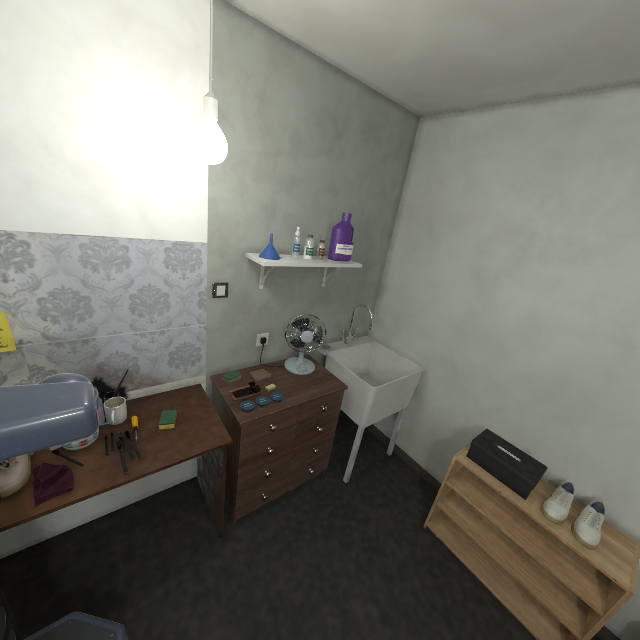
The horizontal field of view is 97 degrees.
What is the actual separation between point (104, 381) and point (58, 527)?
879mm

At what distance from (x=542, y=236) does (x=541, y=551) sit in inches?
62.14

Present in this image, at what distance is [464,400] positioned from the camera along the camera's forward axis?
73.98 inches

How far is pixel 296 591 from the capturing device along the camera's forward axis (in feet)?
4.683

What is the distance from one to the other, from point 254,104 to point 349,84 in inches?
23.41

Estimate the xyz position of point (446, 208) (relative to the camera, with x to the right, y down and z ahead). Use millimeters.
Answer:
(830, -731, 1840)

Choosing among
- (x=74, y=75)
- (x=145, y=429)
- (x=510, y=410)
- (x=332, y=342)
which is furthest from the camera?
(x=332, y=342)

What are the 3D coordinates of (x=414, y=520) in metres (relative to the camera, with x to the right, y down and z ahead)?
(0.630, 1.337, 1.870)

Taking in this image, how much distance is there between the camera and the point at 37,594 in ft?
4.176

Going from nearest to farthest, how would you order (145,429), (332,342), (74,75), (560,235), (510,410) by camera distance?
(74,75)
(145,429)
(560,235)
(510,410)
(332,342)

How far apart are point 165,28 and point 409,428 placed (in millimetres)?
2629

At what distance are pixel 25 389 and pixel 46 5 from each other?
3.817 feet

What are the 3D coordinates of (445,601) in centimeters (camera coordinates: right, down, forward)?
(66.5, 149.1, 148.6)

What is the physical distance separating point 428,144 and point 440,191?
0.339 meters

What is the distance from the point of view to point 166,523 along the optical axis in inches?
63.86

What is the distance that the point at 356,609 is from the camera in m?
1.399

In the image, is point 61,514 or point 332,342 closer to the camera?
point 61,514

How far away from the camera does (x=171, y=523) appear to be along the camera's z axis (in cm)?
162.6

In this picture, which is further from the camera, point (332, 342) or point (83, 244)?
point (332, 342)

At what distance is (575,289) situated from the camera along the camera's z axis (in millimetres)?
1385

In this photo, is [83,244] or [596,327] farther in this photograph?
[596,327]

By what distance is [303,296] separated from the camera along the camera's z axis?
189.0cm

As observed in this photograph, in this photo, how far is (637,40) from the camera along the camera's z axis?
3.114 feet
